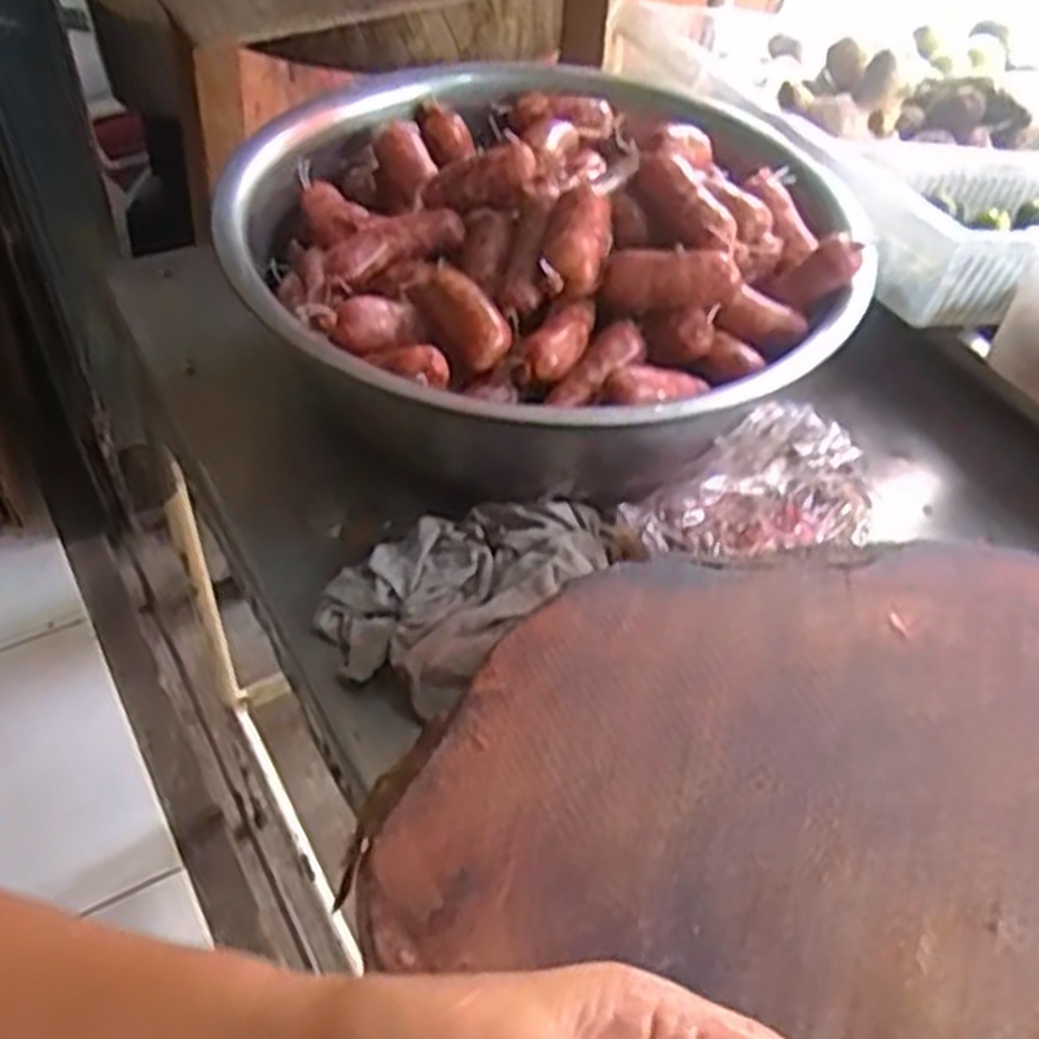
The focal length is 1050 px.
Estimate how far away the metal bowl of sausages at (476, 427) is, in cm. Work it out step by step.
Endpoints: (218, 262), (878, 262)
Actual span ~ 39.5 cm
Span in pixels = 878 - 218 = 660 px
Depth = focal length * actual span / span in pixels = 1050 * 39.5 / 660 = 62.8 cm
